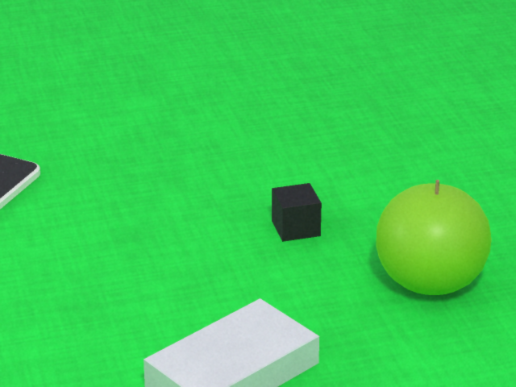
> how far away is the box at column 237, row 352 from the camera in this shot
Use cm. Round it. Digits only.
93
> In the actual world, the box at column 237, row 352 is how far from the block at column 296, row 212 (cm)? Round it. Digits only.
17
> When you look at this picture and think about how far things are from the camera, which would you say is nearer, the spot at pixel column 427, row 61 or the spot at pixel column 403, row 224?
spot at pixel column 403, row 224
